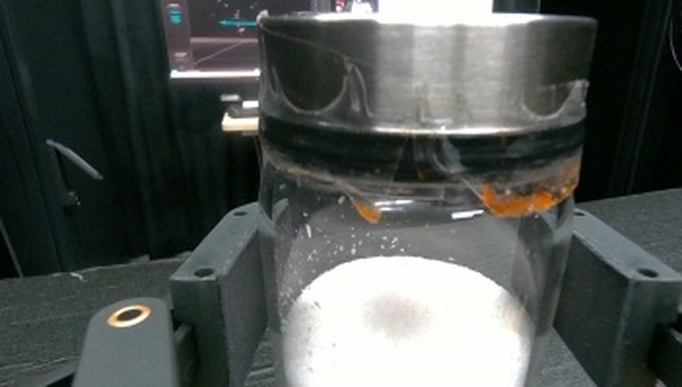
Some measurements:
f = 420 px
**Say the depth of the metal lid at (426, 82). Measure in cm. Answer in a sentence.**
Relative to the camera, the metal lid at (426, 82) sits at a depth of 5.4 cm.

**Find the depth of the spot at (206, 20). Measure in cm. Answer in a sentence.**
The range from the camera to the spot at (206, 20) is 189.4 cm.

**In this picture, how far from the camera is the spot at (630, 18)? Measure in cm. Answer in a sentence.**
In this image, the depth of the spot at (630, 18) is roughly 102.2 cm.

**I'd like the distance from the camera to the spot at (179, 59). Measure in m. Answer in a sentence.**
The spot at (179, 59) is at a depth of 1.904 m.

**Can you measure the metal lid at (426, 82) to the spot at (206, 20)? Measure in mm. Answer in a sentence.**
distance from the metal lid at (426, 82) to the spot at (206, 20) is roughly 2071 mm

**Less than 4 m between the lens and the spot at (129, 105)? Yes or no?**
yes

